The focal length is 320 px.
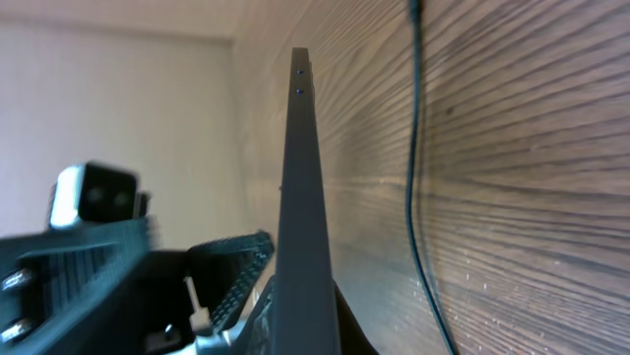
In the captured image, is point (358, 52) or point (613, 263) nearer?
point (613, 263)

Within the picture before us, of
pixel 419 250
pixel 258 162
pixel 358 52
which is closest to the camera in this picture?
pixel 419 250

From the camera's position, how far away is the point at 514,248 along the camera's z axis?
0.566 ft

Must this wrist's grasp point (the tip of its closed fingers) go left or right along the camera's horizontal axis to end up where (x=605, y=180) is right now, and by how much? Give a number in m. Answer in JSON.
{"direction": "right", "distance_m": 0.123}

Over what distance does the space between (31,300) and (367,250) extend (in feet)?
0.823

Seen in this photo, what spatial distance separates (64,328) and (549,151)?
0.191 metres

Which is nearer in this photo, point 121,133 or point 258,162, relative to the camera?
point 258,162

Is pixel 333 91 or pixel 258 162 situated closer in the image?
pixel 333 91

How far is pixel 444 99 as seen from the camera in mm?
206

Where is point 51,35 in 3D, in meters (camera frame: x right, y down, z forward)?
(-0.636, -0.341, 0.773)

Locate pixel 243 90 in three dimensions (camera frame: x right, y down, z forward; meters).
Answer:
(-0.165, -0.207, 0.771)

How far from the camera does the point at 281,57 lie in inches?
19.60

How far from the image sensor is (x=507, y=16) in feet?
0.536

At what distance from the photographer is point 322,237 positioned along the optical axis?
78mm

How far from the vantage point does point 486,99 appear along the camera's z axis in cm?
17.9

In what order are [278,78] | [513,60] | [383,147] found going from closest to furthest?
[513,60] → [383,147] → [278,78]

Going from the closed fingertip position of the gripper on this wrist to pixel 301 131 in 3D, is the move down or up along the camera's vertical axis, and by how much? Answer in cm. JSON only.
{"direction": "up", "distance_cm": 5.0}

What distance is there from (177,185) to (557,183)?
0.862 metres

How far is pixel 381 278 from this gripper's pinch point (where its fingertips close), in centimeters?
22.1

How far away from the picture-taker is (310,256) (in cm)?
7.5

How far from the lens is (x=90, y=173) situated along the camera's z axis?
0.687 ft

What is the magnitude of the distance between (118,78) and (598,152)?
961 millimetres

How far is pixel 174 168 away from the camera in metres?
0.864

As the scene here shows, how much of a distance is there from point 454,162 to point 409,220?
6.0 cm

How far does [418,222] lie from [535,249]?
3.38 inches

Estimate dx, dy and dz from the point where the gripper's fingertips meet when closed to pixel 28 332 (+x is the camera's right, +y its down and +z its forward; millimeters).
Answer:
(-115, 29, 34)

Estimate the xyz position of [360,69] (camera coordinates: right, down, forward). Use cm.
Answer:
(4.5, -9.8, 29.4)
